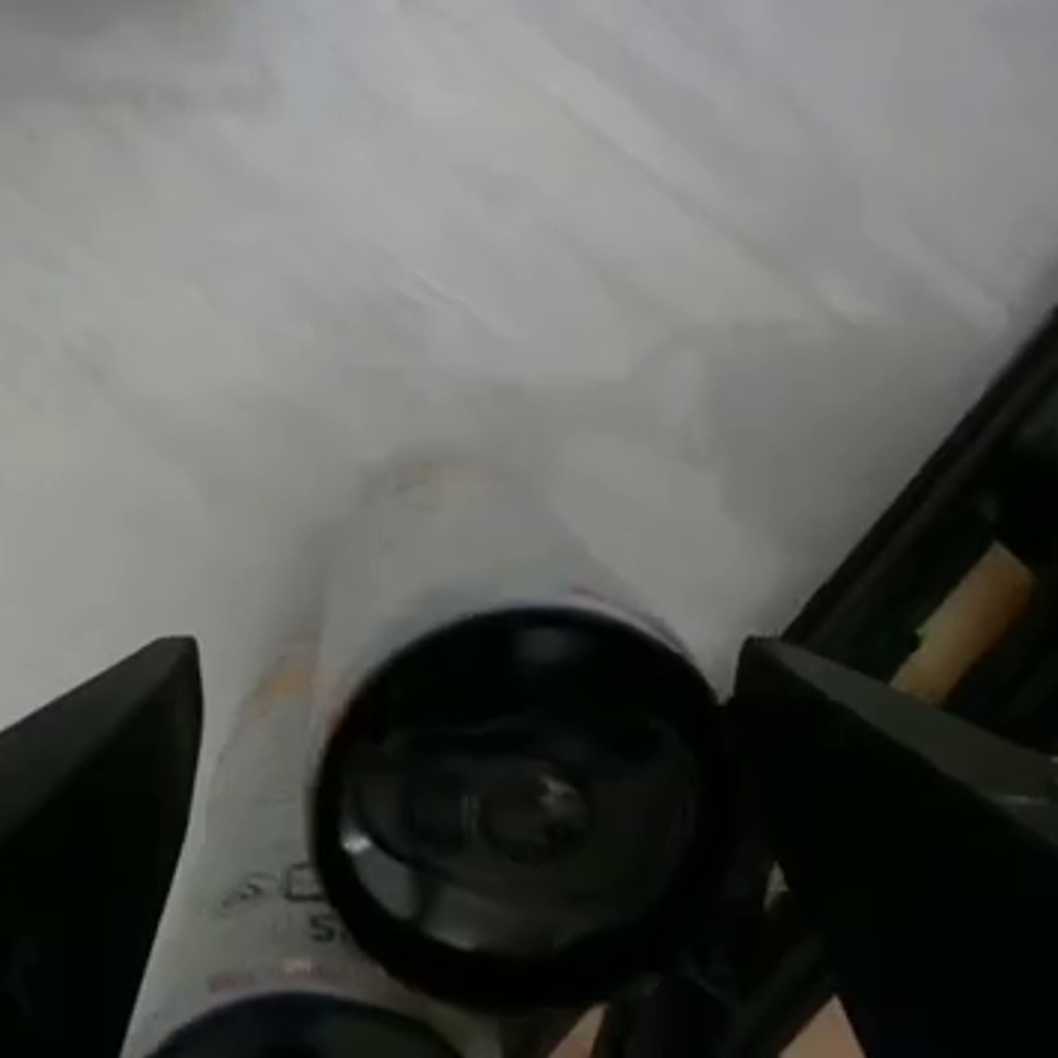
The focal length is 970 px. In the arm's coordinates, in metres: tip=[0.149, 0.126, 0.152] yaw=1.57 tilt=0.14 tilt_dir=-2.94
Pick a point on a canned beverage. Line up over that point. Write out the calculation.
Canned beverage: pixel (520, 785)
Going straight down, the gripper lands at: (484, 659)
Error right in the picture ≈ 0.005 m
Error up in the picture ≈ -0.016 m
Picture right, in the arm's axes = (cos(yaw), sin(yaw)) = (cos(1.57), sin(1.57)) = (0.001, 1.000)
Picture up, in the arm's axes = (-sin(yaw), cos(yaw)) = (-1.000, 0.001)
Move = error right × picture right + error up × picture up = 0.005 × (0.001, 1.000) + (-0.016) × (-1.000, 0.001) = (0.016, 0.005) m
New position = tip + move = (0.149, 0.126) + (0.016, 0.005) = (0.165, 0.131) m
Length of the move = √(0.016² + 0.005²) = 0.017 m
Lined up before moving (within 0.02 m)? 0.017 < 0.02, so yes
